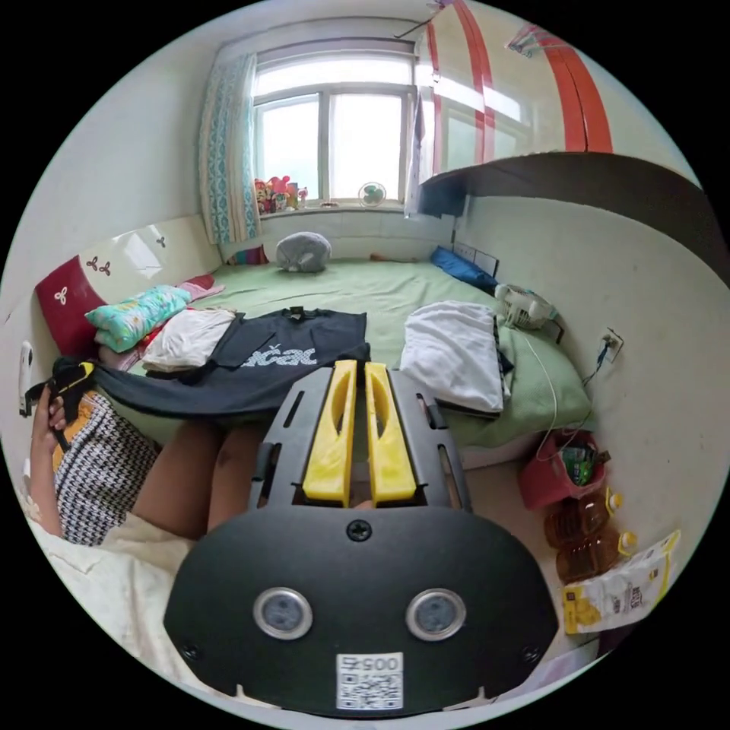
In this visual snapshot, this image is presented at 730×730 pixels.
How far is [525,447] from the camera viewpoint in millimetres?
741

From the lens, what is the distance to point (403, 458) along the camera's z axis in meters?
0.069

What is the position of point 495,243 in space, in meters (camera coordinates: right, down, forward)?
(0.835, -0.816, 1.097)

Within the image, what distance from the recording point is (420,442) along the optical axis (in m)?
0.073

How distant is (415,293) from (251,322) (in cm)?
76.2

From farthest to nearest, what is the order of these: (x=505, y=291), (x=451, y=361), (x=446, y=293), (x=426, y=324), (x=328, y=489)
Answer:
(x=446, y=293), (x=505, y=291), (x=426, y=324), (x=451, y=361), (x=328, y=489)

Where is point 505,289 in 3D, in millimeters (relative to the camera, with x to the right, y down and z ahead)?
(559, -323, 721)

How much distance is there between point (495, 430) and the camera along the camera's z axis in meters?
0.456

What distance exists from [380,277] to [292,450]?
1302 mm

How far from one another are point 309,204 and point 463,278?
4.740 ft

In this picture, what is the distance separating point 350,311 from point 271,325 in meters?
0.315

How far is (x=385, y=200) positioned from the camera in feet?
5.144

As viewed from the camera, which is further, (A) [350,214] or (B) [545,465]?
(A) [350,214]

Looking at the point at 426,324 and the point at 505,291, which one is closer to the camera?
the point at 426,324

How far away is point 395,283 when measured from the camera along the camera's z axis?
112.8 cm

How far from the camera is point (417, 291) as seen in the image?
1016 millimetres

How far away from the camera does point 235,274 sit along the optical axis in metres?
1.438

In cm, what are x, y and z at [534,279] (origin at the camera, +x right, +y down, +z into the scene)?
(86.0, -46.1, 83.7)

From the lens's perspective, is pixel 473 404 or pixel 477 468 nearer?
pixel 473 404

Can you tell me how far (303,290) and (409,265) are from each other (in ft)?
2.901

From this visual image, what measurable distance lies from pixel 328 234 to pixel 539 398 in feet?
5.999

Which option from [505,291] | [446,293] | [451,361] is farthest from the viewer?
[446,293]

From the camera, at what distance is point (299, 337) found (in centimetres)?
68.9
